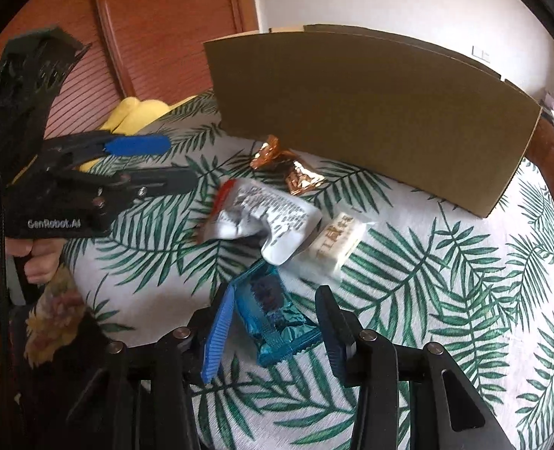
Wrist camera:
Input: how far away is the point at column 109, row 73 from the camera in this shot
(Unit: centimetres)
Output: ~54.5 cm
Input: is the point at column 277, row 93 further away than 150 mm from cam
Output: yes
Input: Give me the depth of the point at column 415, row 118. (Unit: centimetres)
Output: ~13.9 cm
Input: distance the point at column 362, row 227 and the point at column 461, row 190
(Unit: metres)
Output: ~0.108 m
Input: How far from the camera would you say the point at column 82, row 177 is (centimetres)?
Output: ~9.3 cm
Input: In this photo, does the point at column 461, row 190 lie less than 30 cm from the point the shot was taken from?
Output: yes
